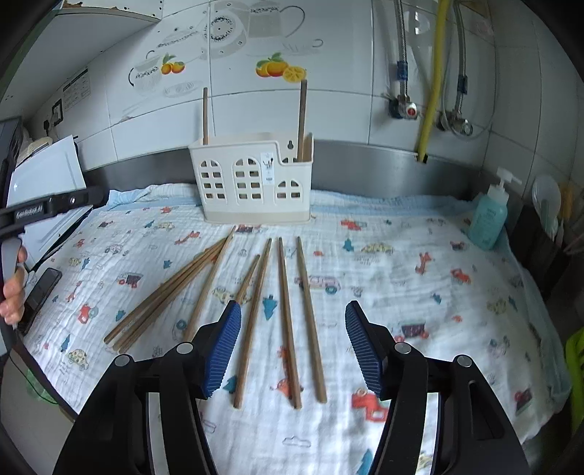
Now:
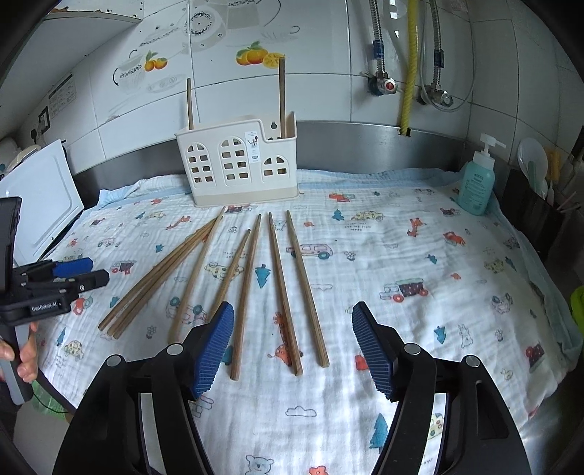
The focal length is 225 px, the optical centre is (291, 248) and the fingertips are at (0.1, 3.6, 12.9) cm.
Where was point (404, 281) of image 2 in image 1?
[407, 322]
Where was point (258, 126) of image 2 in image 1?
[275, 148]
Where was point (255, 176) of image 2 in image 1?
[268, 198]
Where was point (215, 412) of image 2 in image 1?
[217, 436]
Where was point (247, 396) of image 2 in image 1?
[248, 423]
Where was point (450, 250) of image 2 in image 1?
[456, 289]
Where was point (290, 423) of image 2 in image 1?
[286, 451]
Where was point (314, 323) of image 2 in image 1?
[316, 360]
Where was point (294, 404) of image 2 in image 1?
[291, 434]
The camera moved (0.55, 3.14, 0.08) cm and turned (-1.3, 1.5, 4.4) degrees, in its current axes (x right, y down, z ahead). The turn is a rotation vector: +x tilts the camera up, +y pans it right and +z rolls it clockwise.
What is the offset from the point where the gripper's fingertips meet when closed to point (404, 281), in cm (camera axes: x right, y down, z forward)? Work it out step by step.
Same point in image 1: (407, 322)
Lens distortion: too large to triangulate
Depth by eye ≈ 22.4 cm
Right of the camera ≈ 12.5 cm
Down from the camera ≈ 3.7 cm
From the fingertips = (right, down, depth) - fingertips = (12.5, 3.7, 22.4) - (0.1, 3.6, 12.9) = (12.4, 0.1, 9.5) cm
Between the fingers? no
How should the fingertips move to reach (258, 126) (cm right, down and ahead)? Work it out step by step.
Same point in image 1: (275, 148)
Lens distortion: too large to triangulate
Depth by eye ≈ 28.7 cm
Right of the camera ≈ -4.7 cm
Down from the camera ≈ -17.6 cm
From the fingertips = (right, down, depth) - fingertips = (-4.7, -17.6, 28.7) - (0.1, 3.6, 12.9) = (-4.8, -21.2, 15.8) cm
Between the fingers? no
